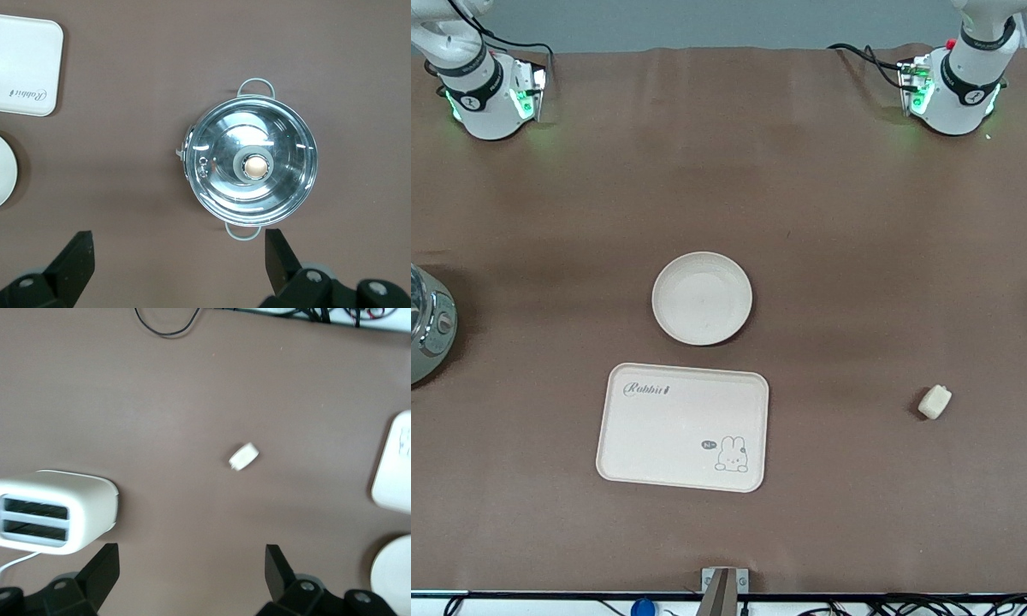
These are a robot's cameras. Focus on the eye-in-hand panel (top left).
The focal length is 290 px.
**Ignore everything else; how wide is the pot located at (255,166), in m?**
About 0.245 m.

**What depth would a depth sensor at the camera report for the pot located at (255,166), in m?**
It's 0.487 m away.

